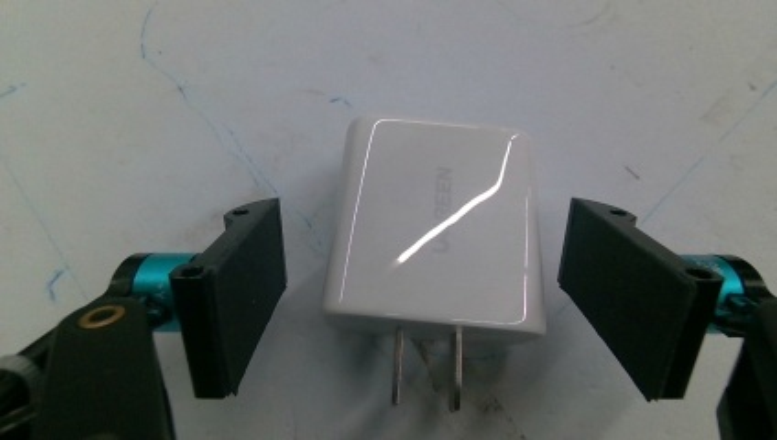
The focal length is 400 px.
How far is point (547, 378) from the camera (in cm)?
10.0
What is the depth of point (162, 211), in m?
0.113
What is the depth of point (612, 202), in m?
0.121
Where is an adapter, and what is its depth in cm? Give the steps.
Pixel: (435, 275)
Endpoints: (330, 255), (539, 275)
Span in pixels = √((539 − 330)² + (275 − 255)²) = 210 px
True span ≈ 4.5 cm
Depth = focal length × true span / span in pixels = 400 × 4.5 / 210 = 8.6 cm
